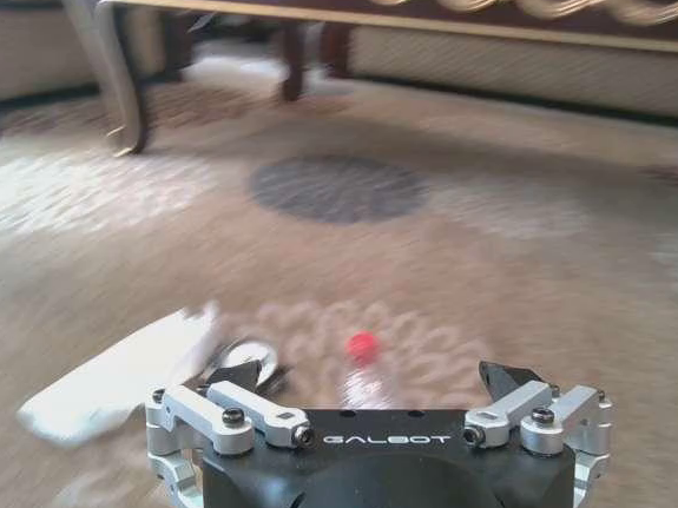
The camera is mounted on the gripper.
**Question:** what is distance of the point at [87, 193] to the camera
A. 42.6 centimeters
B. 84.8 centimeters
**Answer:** B

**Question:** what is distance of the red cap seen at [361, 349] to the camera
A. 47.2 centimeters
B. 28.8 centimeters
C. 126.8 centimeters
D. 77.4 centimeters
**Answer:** A

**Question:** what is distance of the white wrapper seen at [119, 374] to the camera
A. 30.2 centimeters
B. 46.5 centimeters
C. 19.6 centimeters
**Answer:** B

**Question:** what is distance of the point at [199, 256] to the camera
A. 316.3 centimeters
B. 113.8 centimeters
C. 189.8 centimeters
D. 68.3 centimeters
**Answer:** D

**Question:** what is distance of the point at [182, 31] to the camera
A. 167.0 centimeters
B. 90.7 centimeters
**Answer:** A

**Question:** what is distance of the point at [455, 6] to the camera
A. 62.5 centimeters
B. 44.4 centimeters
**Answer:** A

